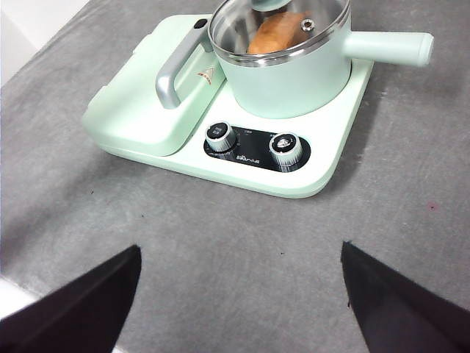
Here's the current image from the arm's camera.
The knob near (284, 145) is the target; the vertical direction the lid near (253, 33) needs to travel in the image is down.
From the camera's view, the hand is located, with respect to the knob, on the left.
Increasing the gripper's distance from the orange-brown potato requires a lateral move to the left.
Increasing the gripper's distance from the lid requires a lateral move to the left.
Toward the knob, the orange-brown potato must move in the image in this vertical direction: down.
